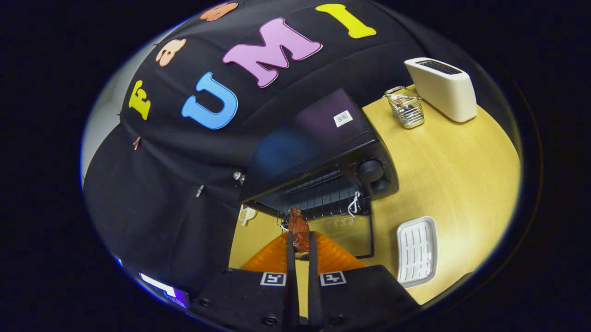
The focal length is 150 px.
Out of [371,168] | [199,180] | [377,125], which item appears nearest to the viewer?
[371,168]

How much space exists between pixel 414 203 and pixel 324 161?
22.1cm

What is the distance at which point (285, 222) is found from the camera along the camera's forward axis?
38.7cm

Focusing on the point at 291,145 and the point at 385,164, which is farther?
the point at 291,145

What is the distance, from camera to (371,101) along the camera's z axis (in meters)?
0.555

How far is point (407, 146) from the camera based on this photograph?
31.1 centimetres

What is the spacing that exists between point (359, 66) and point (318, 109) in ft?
1.332

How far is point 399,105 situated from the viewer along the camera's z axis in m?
0.293

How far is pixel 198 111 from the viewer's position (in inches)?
23.54

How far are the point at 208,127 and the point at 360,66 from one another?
0.818 metres

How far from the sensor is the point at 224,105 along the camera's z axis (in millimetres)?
598

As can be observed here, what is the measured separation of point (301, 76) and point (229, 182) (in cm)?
82.5

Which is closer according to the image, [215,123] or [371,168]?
[371,168]

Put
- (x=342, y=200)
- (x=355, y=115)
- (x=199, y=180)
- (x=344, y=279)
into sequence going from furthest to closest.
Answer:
(x=199, y=180) > (x=342, y=200) > (x=355, y=115) > (x=344, y=279)

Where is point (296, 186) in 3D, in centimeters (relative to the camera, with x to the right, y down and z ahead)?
(-1.0, 5.0, 45.5)

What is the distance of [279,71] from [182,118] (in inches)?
23.97

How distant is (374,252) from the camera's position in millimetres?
237

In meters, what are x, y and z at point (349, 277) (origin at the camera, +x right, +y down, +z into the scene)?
(0.025, 0.062, 0.056)

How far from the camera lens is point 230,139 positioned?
2.468 feet

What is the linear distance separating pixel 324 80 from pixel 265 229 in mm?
705

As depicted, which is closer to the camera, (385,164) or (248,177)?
(385,164)

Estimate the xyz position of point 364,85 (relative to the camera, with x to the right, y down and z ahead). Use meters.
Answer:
(0.274, -0.428, 0.500)

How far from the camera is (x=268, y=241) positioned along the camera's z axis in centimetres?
45.0
